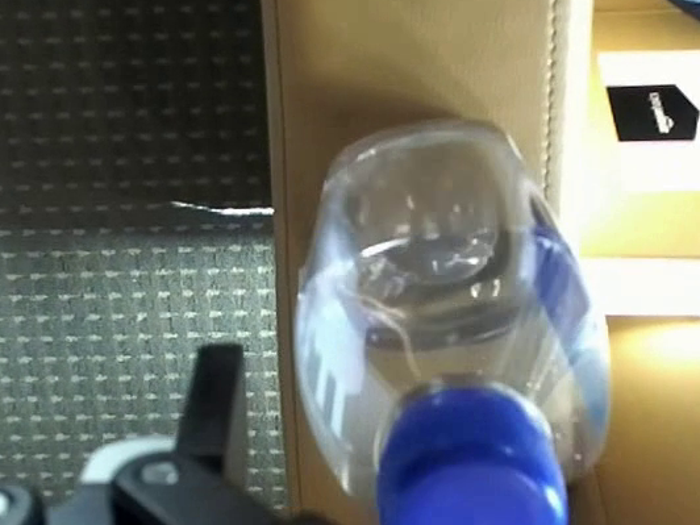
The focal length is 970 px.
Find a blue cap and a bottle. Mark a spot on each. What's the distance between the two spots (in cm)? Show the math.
Blue cap: at (469, 471), depth ≈ 15.2 cm
Bottle: at (487, 419), depth ≈ 15.7 cm
Gap in the image plane ≈ 0.8 cm
Depth gap = 15.7 − 15.2 = 0.5 cm
Distance = √(gap in the image plane² + depth gap²) = √(0.8² + 0.5²) = 0.9 cm
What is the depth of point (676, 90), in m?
0.463
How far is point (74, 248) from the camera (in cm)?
103.5
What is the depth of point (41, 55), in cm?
96.9
